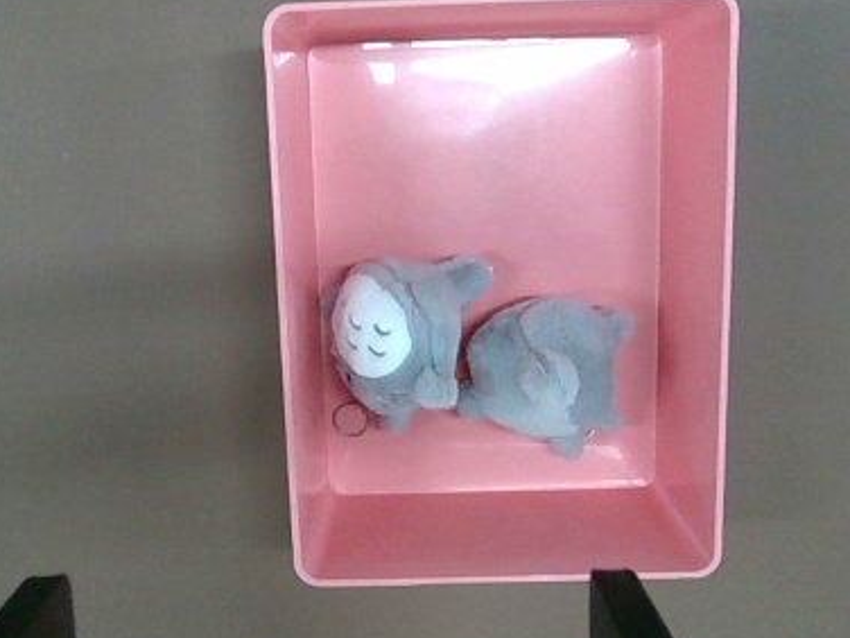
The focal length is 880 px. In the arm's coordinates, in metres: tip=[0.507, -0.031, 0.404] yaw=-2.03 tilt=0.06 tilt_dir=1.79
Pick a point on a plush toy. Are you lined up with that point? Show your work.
Plush toy: pixel (543, 356)
Going straight down, the gripper lands at: (394, 277)
Offset right in the image ≈ 0.084 m
Offset up in the image ≈ -0.042 m
Image right, in the arm's axes = (cos(yaw), sin(yaw)) = (cos(-2.03), sin(-2.03)) = (-0.443, -0.896)
Image up, in the arm's axes = (-sin(yaw), cos(yaw)) = (0.896, -0.443)
Move = offset right · image right + offset up · image up = 0.084 · (-0.443, -0.896) + (-0.042) · (0.896, -0.443) = (-0.075, -0.057) m
New position = tip + move = (0.507, -0.031) + (-0.075, -0.057) = (0.432, -0.088) m
Length of the move = √((-0.075)² + (-0.057)²) = 0.094 m
Lined up (within 0.02 m)? 0.094 ≥ 0.02, so no
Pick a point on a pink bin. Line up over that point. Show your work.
Pink bin: pixel (548, 134)
Going straight down, the gripper lands at: (394, 277)
Offset right in the image ≈ 0.095 m
Offset up in the image ≈ 0.081 m
Image right, in the arm's axes = (cos(yaw), sin(yaw)) = (cos(-2.03), sin(-2.03)) = (-0.443, -0.896)
Image up, in the arm's axes = (-sin(yaw), cos(yaw)) = (0.896, -0.443)
Move = offset right · image right + offset up · image up = 0.095 · (-0.443, -0.896) + 0.081 · (0.896, -0.443) = (0.030, -0.121) m
New position = tip + move = (0.507, -0.031) + (0.030, -0.121) = (0.537, -0.152) m
Length of the move = √(0.030² + (-0.121)²) = 0.125 m
Lined up before moving (within 0.02 m)? 0.125 ≥ 0.02, so no
